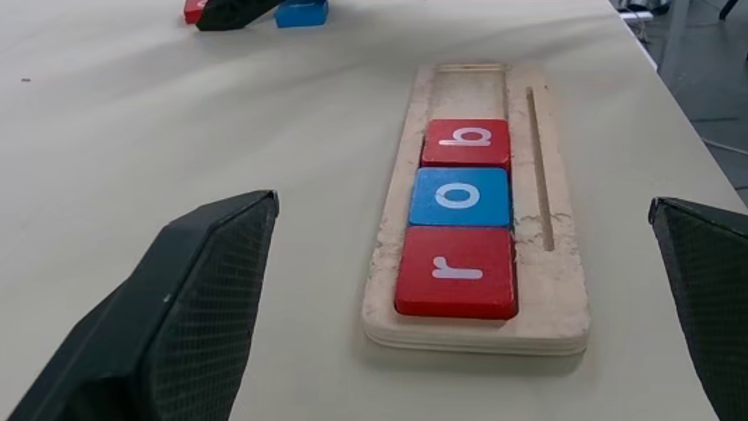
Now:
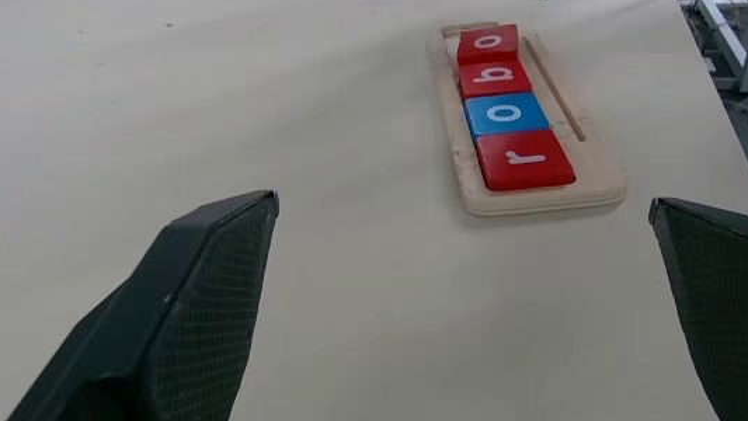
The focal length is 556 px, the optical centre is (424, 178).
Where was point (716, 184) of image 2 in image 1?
hidden
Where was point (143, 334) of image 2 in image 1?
on the gripper
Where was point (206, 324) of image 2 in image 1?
on the gripper
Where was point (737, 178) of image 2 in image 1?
out of view
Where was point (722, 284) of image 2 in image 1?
on the gripper
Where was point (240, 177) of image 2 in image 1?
hidden
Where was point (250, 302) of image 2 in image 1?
on the gripper
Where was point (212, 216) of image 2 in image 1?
on the gripper
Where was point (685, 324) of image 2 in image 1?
on the gripper
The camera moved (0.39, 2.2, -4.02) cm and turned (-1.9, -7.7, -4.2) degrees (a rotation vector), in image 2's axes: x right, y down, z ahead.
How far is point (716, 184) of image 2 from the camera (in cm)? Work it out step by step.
In image 1: hidden, so can't triangulate
Estimated depth ~ 23.3 cm
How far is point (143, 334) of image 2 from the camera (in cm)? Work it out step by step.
In image 1: it moves with the camera, so can't triangulate
Estimated depth ~ 5.9 cm
